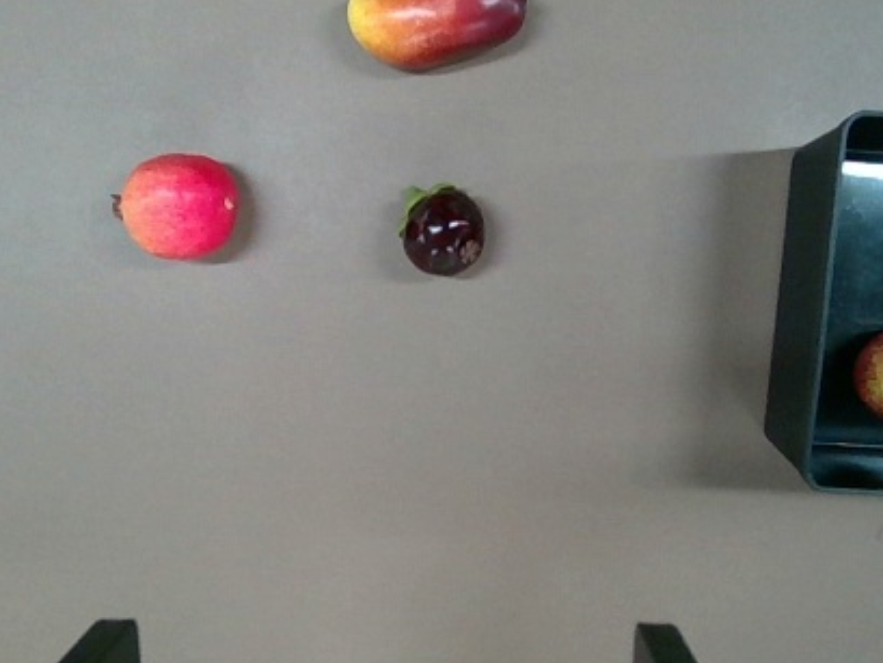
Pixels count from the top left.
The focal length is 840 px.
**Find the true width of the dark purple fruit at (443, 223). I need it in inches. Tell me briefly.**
Roughly 2.2 inches.

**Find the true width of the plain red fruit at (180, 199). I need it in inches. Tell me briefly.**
Roughly 3.3 inches.

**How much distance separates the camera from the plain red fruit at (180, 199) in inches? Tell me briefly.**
Somewhere near 22.3 inches.

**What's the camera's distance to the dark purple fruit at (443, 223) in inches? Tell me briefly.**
Somewhere near 22.8 inches.

